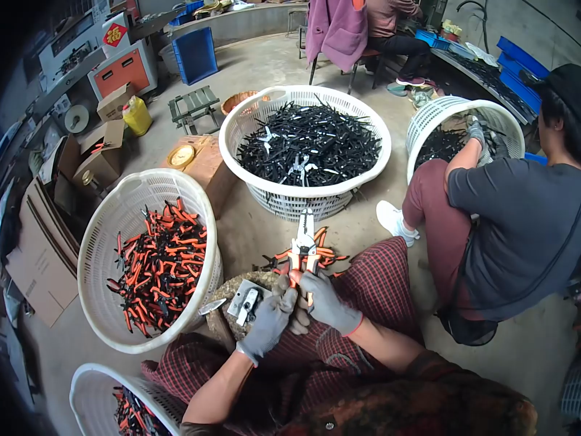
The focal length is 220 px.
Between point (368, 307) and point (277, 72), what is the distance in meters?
2.03

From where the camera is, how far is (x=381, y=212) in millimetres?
962

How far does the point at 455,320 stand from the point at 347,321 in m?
0.45

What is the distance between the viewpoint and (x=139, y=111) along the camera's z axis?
1266 millimetres

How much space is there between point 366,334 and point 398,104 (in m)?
1.72

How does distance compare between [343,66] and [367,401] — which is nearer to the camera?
[367,401]

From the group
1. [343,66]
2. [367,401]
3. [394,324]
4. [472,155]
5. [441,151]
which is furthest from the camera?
[343,66]

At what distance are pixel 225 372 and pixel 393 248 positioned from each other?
0.43m

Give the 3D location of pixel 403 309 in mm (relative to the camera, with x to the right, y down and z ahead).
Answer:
(250, 207, 427)

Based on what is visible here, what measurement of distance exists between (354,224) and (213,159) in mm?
675

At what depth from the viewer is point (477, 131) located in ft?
1.54

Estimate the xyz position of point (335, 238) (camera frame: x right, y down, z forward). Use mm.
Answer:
(189, 85, 936)

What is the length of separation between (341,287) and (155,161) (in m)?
1.30

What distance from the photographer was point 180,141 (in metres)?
0.95

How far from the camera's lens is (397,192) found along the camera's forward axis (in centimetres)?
102.3

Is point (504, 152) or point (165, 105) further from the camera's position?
point (165, 105)

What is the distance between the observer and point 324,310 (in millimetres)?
330

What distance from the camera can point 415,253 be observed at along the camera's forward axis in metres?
0.87

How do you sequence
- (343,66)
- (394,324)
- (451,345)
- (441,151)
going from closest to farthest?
(394,324), (451,345), (441,151), (343,66)

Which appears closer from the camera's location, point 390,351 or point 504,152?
point 390,351

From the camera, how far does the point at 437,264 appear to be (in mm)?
541

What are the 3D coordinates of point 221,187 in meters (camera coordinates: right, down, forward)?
(-0.307, -0.135, 0.948)

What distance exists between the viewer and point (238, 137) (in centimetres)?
93.3
